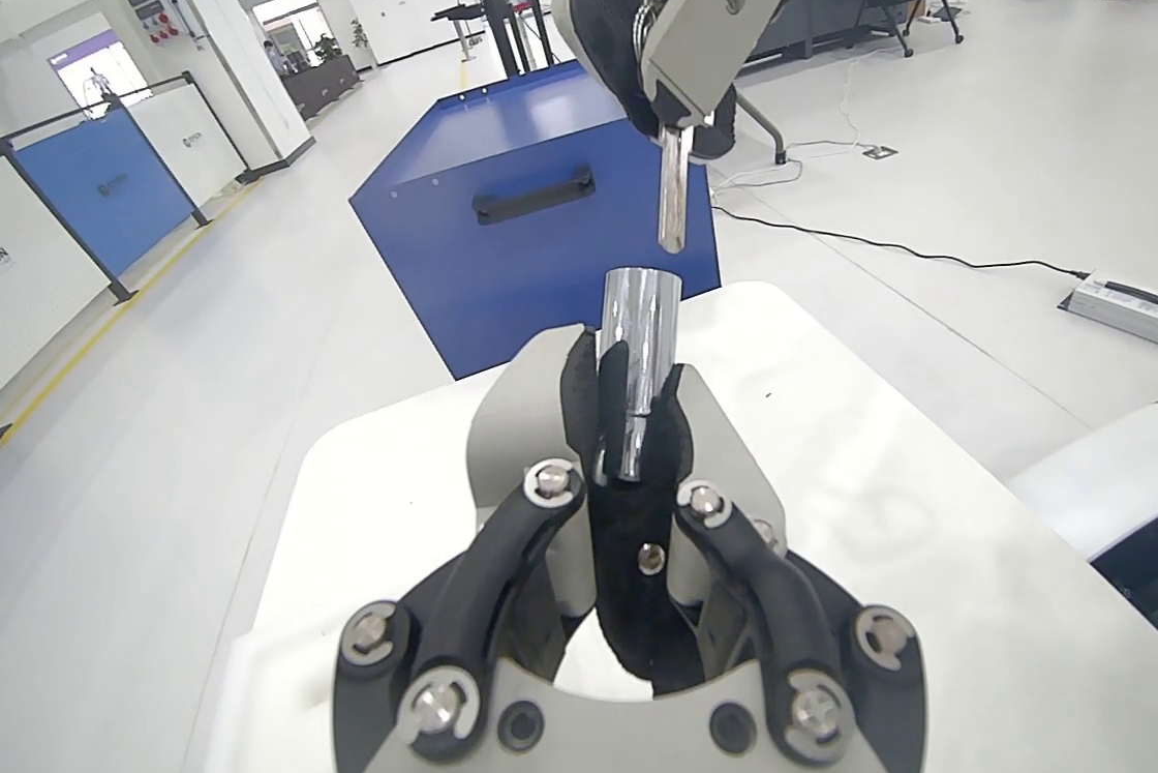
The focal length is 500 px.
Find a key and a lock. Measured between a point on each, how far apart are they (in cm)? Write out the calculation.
Key: pixel (673, 185), depth ≈ 13.1 cm
Lock: pixel (642, 340), depth ≈ 12.1 cm
Gap across the image ≈ 4.3 cm
Depth gap = 13.1 - 12.1 = 1.0 cm
Total distance = √(gap across the image² + depth gap²) = √(4.3² + 1.0²) = 4.4 cm
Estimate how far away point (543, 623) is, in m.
0.086
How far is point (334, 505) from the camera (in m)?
0.493
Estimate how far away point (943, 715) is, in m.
0.259
